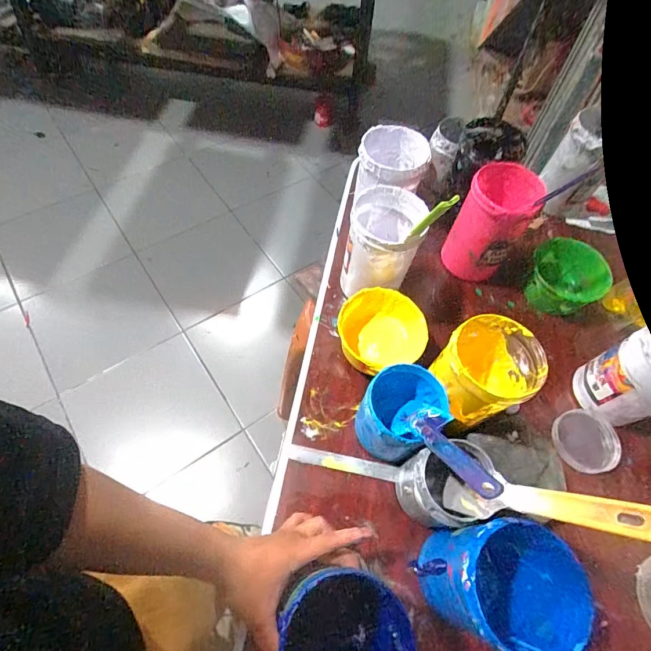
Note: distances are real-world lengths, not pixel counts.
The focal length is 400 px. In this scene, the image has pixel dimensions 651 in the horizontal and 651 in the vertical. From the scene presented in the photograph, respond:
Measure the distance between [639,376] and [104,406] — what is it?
4.494 ft

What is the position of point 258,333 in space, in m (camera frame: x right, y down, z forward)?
(-0.235, 0.029, 1.386)

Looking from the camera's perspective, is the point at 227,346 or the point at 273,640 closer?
the point at 273,640

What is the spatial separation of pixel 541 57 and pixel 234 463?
6.640 feet

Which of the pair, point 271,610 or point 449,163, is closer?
point 271,610

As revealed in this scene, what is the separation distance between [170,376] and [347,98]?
1.680 meters

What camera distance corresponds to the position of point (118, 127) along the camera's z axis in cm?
175.2

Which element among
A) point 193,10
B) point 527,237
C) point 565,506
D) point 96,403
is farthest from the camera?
point 193,10

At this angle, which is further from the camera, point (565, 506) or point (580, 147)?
point (580, 147)

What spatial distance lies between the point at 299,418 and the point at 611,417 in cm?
40.6

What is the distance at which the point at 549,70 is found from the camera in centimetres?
172.7

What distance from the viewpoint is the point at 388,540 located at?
0.448 m

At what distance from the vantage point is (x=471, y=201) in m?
0.542

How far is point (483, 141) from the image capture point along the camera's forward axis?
2.040 feet

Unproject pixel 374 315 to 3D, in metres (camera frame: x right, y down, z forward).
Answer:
(0.069, -0.014, 0.557)

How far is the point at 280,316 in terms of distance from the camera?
1391 mm

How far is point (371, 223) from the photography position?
0.560 m

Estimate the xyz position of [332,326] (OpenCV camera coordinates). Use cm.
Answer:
(1.1, 0.2, 57.4)

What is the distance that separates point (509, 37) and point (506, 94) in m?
0.495

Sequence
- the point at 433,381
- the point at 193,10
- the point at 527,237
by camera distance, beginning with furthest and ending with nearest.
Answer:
the point at 193,10
the point at 527,237
the point at 433,381

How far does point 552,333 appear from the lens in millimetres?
616

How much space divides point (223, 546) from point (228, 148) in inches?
69.83

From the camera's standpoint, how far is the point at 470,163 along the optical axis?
0.604 meters
